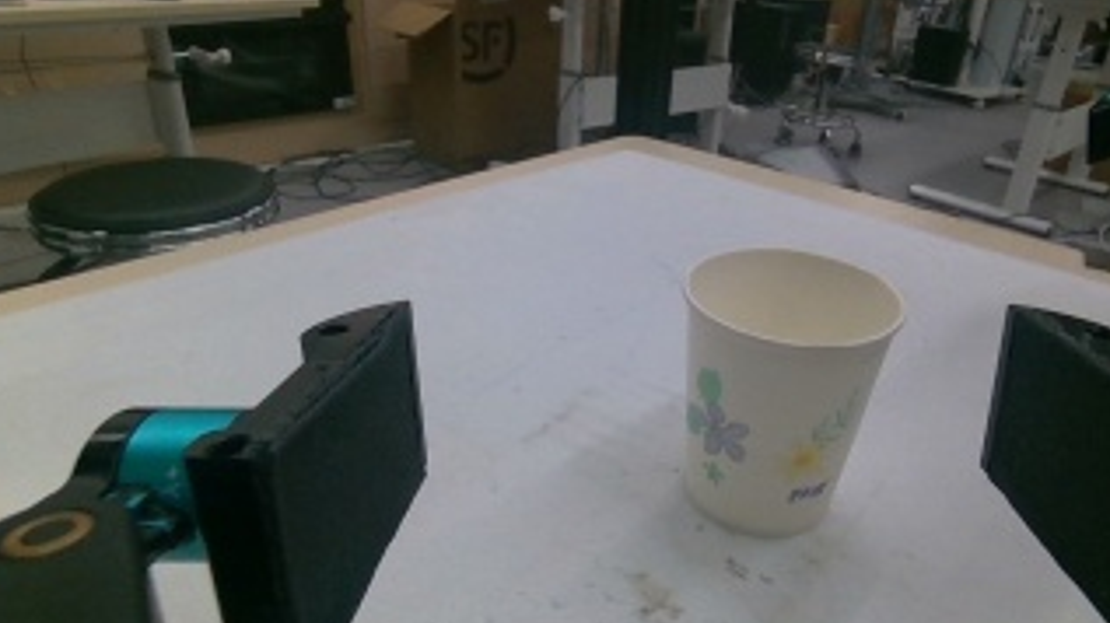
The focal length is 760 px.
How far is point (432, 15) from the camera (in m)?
2.433
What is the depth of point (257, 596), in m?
0.068
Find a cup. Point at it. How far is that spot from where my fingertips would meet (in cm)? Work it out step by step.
Where the fingertips would meet: at (702, 388), depth ≈ 11.4 cm
Cup: at (793, 313), depth ≈ 27.7 cm
Forward = object depth - fingertip depth = 27.7 - 11.4 = 16.3 cm
Right of the fingertips ≈ 4.7 cm
Down from the fingertips ≈ -1.7 cm
Straight-line distance = √(forward² + right² + down²) = √(16.3² + 4.7² + (-1.7)²) = 17.0 cm
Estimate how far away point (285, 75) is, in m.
2.558
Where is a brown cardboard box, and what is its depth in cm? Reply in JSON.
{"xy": [484, 40], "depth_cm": 251.1}
